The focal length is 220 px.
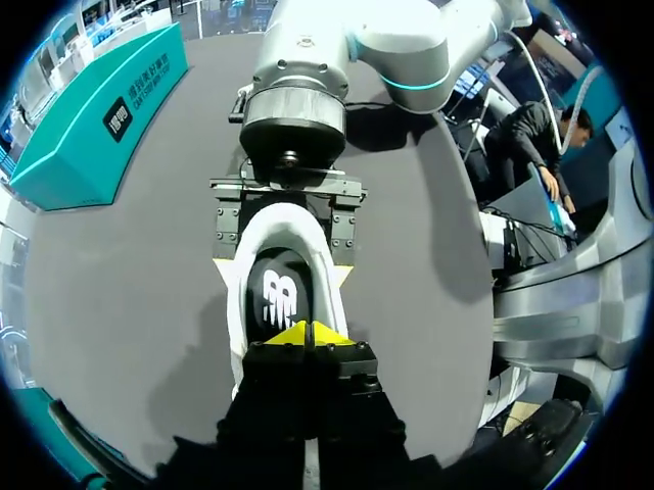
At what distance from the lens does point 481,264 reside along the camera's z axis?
0.287 meters

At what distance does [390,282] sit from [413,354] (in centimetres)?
10.0

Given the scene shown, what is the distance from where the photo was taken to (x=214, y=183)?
165 mm

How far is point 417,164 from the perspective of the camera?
1.036 feet

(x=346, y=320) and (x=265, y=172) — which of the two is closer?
(x=265, y=172)

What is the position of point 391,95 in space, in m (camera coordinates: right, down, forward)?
(0.100, -0.207, 0.236)

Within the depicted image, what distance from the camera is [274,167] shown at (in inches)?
6.42

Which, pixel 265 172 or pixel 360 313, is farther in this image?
pixel 360 313

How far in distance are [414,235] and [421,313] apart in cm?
10.5

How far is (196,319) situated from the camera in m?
0.195

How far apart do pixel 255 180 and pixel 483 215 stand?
784mm

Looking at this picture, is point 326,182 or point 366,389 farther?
point 326,182

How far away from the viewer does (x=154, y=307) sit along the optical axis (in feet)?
0.610

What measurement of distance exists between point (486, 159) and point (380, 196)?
1.354 metres

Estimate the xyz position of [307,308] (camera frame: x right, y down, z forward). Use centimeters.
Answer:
(-1.1, 5.7, 18.5)

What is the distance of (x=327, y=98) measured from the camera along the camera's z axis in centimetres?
10.5

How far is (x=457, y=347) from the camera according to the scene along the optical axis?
0.239m
